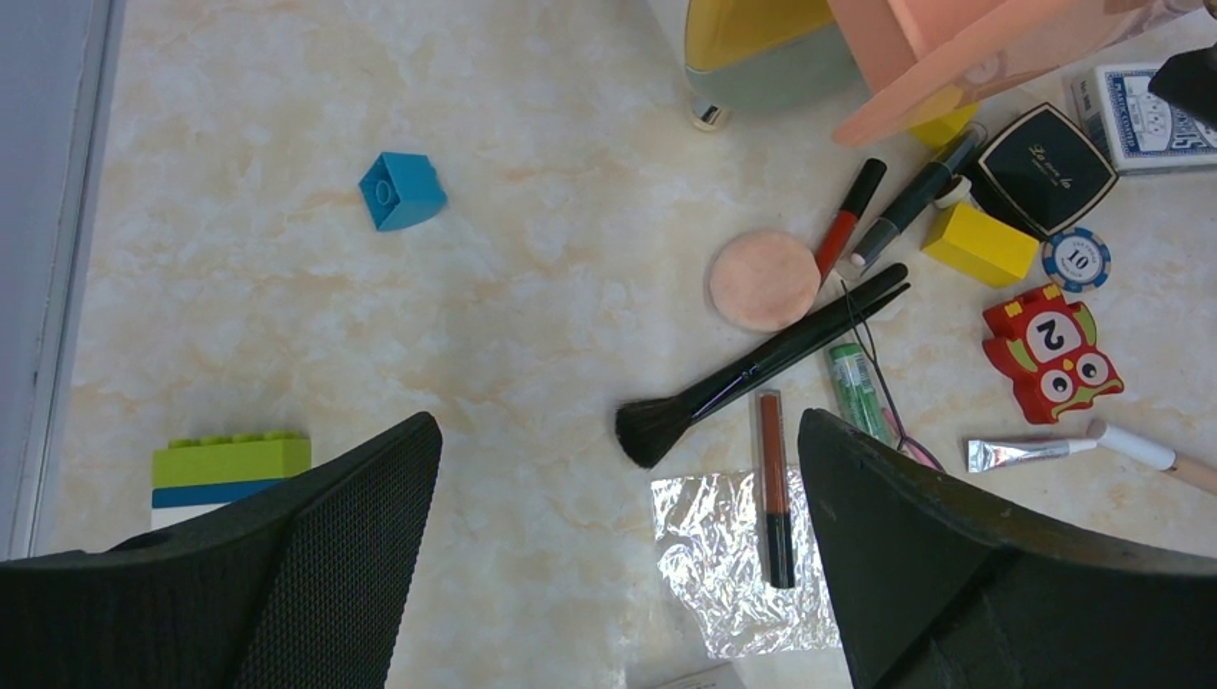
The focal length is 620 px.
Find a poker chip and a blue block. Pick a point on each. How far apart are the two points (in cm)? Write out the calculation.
Poker chip: at (1075, 250), depth ≈ 36.2 cm
Blue block: at (399, 185), depth ≈ 32.9 cm
Gap in the image plane ≈ 38.7 cm
Depth gap = 36.2 - 32.9 = 3.3 cm
Straight-line distance = sqrt(gap in the image plane^2 + depth gap^2) = sqrt(38.7^2 + 3.3^2) = 38.8 cm
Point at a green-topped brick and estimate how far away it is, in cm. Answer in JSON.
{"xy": [208, 460], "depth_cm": 30.3}
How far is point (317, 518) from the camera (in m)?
0.09
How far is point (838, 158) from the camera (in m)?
0.37
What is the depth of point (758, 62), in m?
0.29
